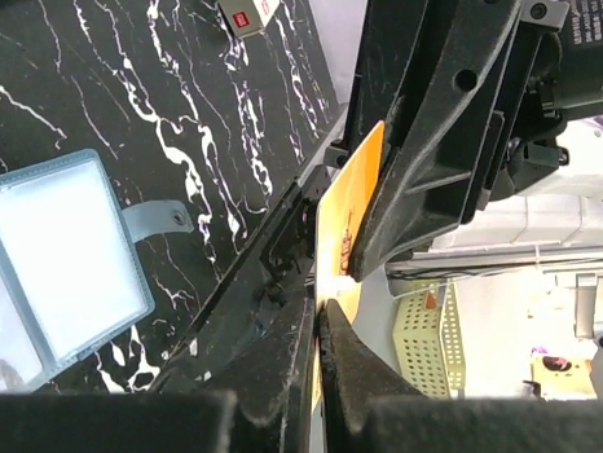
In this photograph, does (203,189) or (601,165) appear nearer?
(601,165)

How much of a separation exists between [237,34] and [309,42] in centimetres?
20.1

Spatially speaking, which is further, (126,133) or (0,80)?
(126,133)

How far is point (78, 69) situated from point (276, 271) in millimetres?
255

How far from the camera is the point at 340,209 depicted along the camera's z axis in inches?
5.50

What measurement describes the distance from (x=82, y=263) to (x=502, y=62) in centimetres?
22.9

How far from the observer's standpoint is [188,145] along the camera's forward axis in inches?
15.55

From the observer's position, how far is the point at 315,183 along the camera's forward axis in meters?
0.59

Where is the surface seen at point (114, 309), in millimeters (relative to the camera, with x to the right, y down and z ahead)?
(-107, 48, 293)

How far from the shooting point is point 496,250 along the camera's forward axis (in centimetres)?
78.6

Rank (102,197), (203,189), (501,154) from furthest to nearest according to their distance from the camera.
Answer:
(203,189), (102,197), (501,154)

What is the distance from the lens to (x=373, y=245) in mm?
164

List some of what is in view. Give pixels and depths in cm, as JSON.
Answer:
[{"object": "card", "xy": [351, 202], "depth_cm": 14.9}]

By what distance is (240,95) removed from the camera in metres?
0.48

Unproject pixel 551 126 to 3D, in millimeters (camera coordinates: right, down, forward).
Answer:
(144, -58, 287)

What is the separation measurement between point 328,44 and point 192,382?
1.702 ft

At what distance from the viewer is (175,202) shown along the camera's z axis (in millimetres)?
374

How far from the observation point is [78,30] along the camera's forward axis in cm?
30.9
